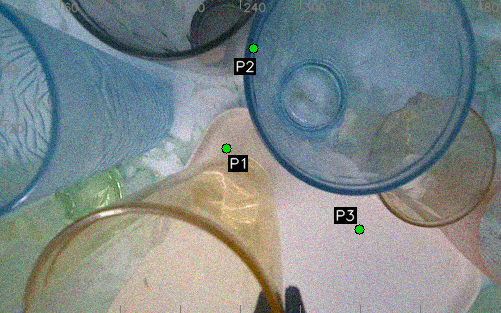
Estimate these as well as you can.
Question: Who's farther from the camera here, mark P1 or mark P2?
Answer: mark P1

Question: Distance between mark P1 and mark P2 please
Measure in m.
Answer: 0.147

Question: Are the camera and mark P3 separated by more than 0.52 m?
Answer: no

